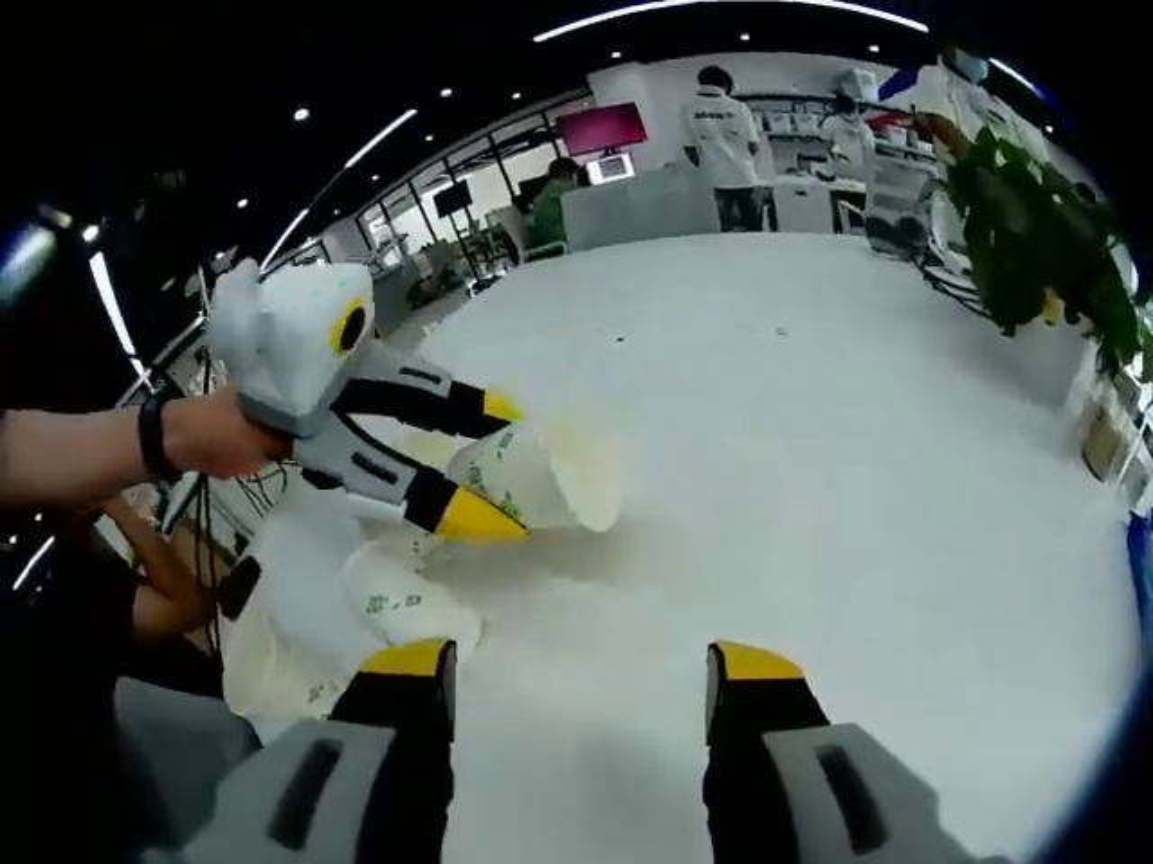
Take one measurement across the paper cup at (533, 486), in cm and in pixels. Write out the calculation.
Physical size ≈ 5.6 cm
Endpoints: (532, 528), (535, 425)
Apparent size = √((535 − 532)² + (528 − 425)²) = 103 px
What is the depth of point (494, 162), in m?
3.846
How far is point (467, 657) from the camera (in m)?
0.220
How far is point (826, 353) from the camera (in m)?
0.334
